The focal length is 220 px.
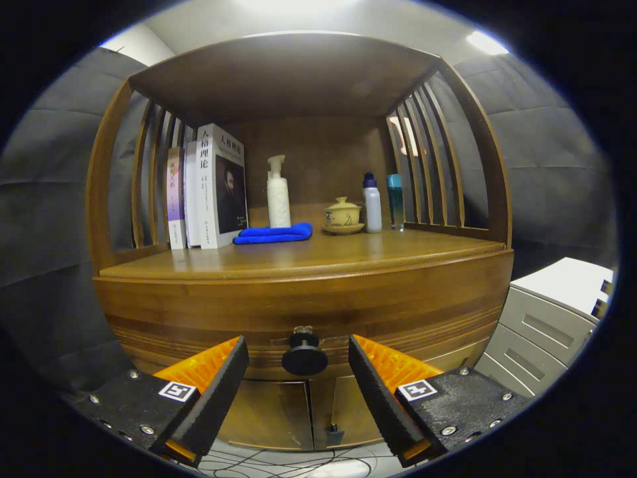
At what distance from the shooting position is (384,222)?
1.693 ft

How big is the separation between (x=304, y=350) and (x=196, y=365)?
0.075m

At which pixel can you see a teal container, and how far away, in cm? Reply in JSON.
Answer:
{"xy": [395, 201], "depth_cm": 45.9}

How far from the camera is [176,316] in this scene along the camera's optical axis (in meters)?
0.171

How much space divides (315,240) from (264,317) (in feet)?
0.675

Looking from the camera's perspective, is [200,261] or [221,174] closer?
[200,261]

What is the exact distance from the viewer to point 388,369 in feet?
0.313

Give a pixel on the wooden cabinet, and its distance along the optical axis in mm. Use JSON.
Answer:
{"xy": [144, 325], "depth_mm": 170}

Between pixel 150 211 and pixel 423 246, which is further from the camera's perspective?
pixel 150 211

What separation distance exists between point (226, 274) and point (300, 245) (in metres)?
0.146

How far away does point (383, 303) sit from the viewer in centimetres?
18.5

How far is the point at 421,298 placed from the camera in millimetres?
188

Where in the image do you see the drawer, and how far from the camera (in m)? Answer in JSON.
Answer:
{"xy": [291, 315], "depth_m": 0.179}

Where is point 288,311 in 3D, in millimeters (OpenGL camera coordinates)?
(-25, -72, -178)

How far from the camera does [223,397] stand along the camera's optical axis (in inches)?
2.98

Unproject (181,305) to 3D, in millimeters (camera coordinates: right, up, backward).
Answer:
(-131, -73, -170)

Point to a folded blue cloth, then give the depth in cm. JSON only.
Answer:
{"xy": [273, 234], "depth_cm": 37.2}

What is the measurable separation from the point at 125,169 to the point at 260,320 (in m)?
0.910

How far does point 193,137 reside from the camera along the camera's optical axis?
459 mm

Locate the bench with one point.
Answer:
(331, 255)

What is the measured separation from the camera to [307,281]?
0.176 m

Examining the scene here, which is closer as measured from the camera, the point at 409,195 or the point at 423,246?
the point at 423,246

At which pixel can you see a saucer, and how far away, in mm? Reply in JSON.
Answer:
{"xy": [344, 230], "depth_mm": 413}
